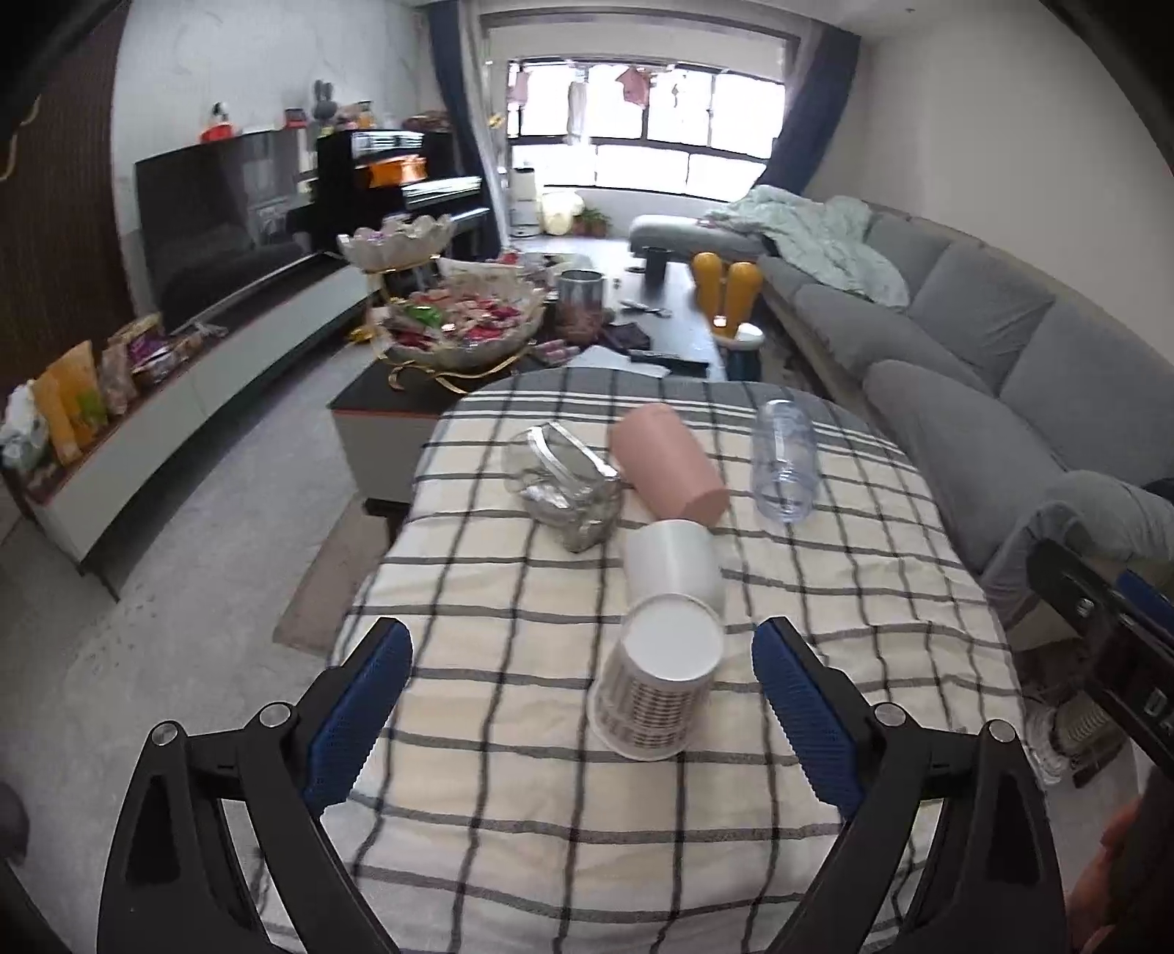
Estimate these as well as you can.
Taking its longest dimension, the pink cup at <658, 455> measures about 121 mm.
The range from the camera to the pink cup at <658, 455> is 370 mm.
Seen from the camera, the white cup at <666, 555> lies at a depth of 290 mm.
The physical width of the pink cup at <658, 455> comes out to 67 mm.
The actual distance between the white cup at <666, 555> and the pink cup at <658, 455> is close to 109 mm.
